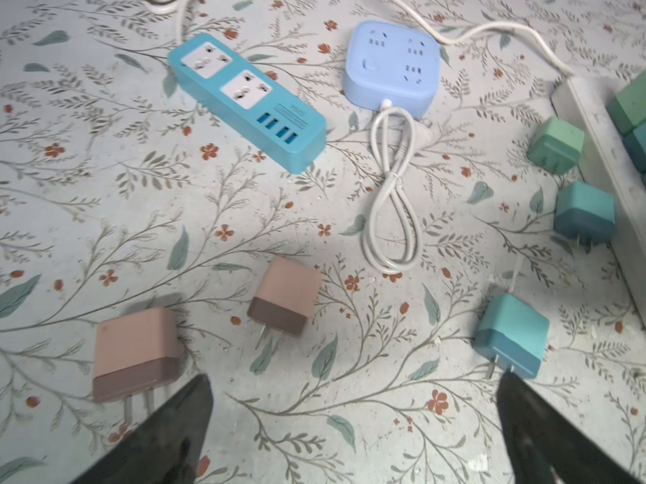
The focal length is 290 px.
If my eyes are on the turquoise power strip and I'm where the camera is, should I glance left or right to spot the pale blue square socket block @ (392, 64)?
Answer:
right
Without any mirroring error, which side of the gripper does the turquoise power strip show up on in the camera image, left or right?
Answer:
left
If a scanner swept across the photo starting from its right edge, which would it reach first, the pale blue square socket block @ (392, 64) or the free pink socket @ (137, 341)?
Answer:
the pale blue square socket block
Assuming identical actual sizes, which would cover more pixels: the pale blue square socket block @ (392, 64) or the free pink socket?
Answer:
the free pink socket
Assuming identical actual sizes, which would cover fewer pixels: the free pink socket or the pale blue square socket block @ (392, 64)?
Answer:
the pale blue square socket block
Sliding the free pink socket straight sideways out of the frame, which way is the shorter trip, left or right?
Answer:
left
